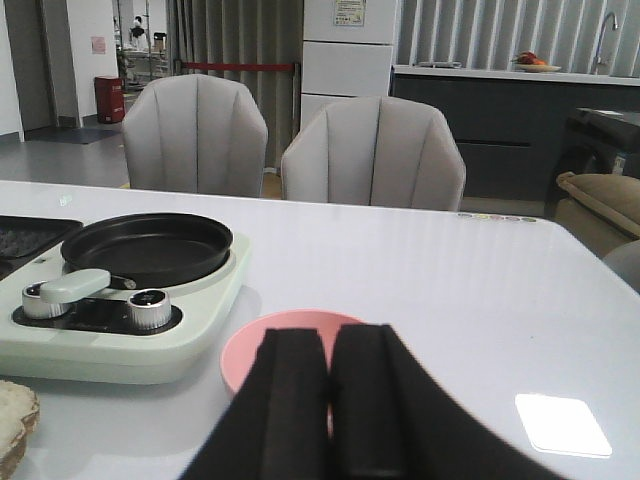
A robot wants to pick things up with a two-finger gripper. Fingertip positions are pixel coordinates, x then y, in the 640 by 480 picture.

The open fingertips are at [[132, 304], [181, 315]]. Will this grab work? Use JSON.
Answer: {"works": true}

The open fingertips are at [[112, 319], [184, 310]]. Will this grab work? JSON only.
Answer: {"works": true}

